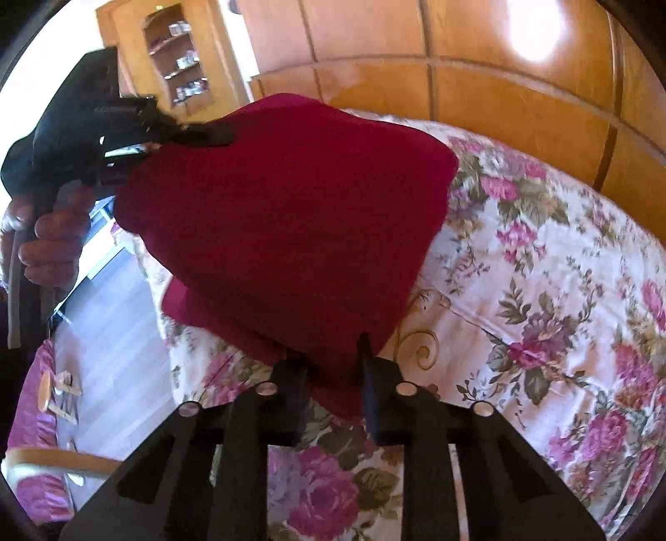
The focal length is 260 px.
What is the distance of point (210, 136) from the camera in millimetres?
141

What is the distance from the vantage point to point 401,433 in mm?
64

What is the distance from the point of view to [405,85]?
0.45 meters

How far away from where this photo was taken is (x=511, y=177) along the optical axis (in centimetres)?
25.6

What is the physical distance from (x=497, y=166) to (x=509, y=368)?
27.9 centimetres

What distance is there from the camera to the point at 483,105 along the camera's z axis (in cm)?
35.1

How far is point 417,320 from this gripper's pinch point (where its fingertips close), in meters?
0.08

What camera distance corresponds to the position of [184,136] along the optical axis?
12.9 centimetres

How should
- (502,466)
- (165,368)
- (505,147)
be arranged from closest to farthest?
(502,466) < (505,147) < (165,368)

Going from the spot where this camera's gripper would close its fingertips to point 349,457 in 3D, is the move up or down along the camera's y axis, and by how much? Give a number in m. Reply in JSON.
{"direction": "down", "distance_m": 0.066}

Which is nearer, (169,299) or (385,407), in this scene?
(385,407)

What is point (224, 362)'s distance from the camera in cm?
18.2

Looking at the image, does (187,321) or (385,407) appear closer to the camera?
(385,407)

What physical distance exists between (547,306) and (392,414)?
0.18 m

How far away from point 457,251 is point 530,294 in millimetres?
78

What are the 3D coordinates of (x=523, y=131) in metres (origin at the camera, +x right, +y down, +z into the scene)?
(0.357, -0.279, 0.321)

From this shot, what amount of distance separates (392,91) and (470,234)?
0.48 metres

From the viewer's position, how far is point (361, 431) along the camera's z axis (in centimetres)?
13.1

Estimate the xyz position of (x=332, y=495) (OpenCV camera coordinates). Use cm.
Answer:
(0.0, 12.2, 10.8)

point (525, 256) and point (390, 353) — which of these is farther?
point (525, 256)

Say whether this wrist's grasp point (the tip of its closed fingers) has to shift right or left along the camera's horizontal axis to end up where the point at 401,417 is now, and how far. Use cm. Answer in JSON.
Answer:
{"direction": "right", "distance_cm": 1.9}

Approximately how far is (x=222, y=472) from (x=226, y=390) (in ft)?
0.47

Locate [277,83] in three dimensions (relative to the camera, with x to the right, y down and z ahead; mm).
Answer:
(-208, -732, 736)

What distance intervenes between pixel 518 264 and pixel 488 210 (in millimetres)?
78

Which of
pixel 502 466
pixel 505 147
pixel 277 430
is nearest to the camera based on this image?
pixel 502 466

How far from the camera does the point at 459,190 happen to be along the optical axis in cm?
26.5

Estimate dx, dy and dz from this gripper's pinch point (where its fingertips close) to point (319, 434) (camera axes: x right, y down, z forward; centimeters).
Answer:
(-1.0, 5.7, 0.5)
